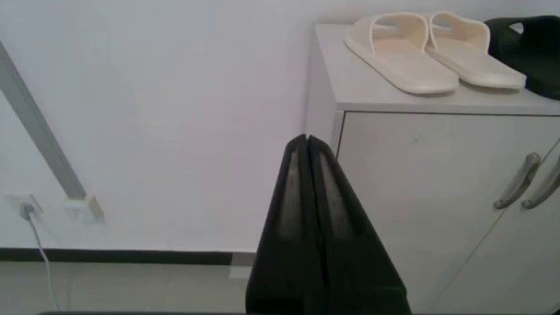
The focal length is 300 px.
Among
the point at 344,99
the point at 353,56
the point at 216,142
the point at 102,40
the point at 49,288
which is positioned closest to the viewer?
the point at 344,99

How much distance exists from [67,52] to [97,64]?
0.137 feet

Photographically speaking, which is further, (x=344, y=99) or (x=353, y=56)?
(x=353, y=56)

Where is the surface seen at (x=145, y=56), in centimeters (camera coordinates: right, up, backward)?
(-20.2, 15.2, -44.9)

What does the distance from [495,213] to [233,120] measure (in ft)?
1.302

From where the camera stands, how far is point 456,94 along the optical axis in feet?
0.855

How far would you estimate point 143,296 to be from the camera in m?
0.709

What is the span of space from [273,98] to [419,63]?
0.260 meters

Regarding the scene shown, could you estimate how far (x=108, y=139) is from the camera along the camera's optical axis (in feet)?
1.750

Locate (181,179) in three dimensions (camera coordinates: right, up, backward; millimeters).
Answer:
(-195, -43, -593)

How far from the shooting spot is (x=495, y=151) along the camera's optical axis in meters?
0.288

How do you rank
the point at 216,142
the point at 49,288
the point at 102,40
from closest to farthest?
the point at 102,40, the point at 216,142, the point at 49,288

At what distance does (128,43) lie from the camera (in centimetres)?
43.7

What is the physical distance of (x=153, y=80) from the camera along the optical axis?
471 mm

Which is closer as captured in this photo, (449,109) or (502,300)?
(449,109)

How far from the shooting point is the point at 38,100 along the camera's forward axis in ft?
1.598

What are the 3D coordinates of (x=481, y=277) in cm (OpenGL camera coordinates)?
(29.3, -17.5, -42.9)

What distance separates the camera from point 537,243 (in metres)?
0.377

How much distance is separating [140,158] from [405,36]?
19.01 inches

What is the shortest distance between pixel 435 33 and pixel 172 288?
0.742 meters

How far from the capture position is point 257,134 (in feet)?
1.747

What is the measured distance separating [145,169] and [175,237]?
20.6 centimetres

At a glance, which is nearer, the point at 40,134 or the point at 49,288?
the point at 40,134
